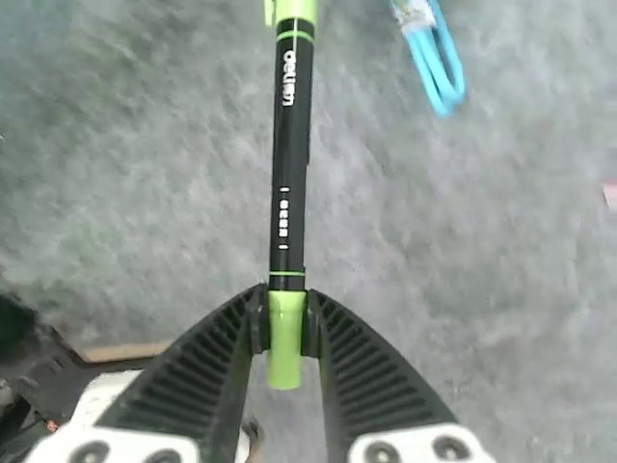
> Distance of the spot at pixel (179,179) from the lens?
Roughly 227 mm.
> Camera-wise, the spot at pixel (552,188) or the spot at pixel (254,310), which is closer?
The spot at pixel (254,310).
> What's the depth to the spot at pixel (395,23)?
Roughly 220 mm.
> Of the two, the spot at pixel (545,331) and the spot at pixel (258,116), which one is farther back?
The spot at pixel (545,331).
